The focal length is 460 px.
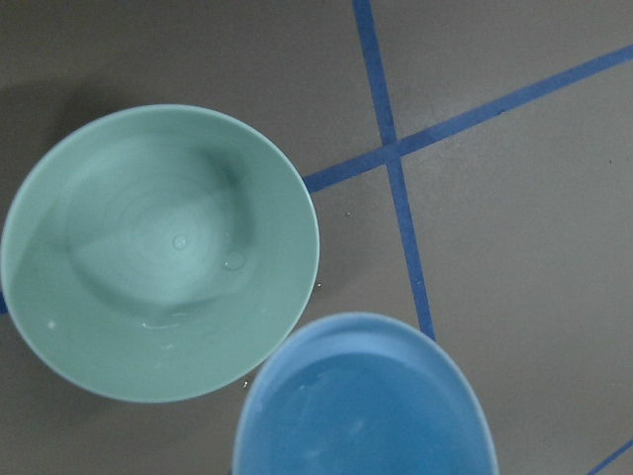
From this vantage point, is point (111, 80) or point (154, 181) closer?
point (111, 80)

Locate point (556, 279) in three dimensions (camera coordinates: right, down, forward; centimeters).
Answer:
(17.5, 3.2, 33.3)

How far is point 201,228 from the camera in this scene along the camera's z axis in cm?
22.4

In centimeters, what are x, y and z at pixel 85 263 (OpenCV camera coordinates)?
(-10.5, 1.3, 20.7)

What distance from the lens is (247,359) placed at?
212 millimetres

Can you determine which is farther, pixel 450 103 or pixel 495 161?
pixel 495 161

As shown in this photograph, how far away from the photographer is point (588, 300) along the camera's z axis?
35.8 centimetres

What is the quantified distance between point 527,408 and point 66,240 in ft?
1.169

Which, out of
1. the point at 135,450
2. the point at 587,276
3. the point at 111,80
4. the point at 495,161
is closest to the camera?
the point at 111,80

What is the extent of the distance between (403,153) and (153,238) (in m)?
0.137

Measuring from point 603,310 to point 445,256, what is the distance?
183 millimetres

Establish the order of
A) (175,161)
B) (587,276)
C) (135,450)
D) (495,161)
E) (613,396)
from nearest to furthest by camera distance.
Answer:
(175,161)
(135,450)
(495,161)
(587,276)
(613,396)

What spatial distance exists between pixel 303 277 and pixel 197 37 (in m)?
0.114

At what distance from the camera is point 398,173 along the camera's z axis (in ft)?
0.824

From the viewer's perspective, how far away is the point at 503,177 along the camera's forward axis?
0.282 meters

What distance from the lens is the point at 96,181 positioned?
19.8cm

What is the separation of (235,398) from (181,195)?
0.119m

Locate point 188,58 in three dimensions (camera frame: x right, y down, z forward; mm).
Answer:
(-55, -76, 195)

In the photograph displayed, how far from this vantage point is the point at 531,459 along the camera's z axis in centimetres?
40.0

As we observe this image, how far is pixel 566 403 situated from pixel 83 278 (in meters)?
0.390

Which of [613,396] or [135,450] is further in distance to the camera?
[613,396]

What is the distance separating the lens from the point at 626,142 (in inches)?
12.53

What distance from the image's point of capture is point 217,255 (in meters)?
0.230
